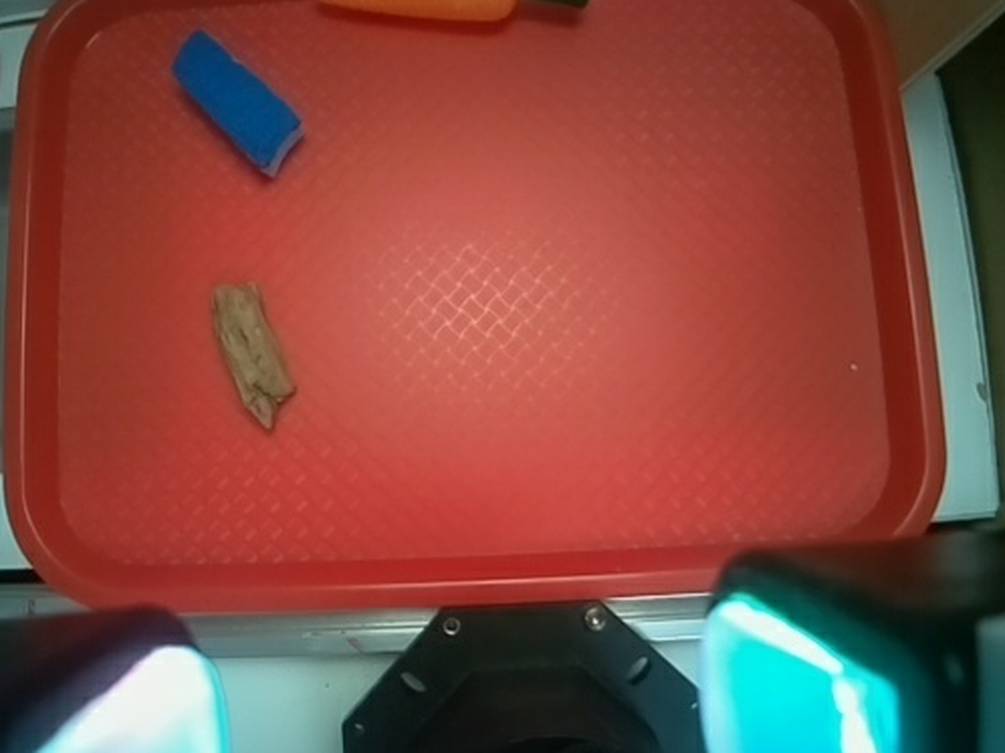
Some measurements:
Input: Suppose a robot must pull the brown wood-like wedge, not push it, so it lines up with the image centre. Which side of the brown wood-like wedge should the gripper hold, right or left?
A. left
B. right
Output: B
Input: If pixels are streamed from the bottom row upward, does the brown wood-like wedge arrive after the blue sponge?
A. yes
B. no
Output: B
Input: If a printer prints this photo starting from its bottom edge, which of the brown wood-like wedge or the blue sponge gets printed first?
A. the brown wood-like wedge
B. the blue sponge
Output: A
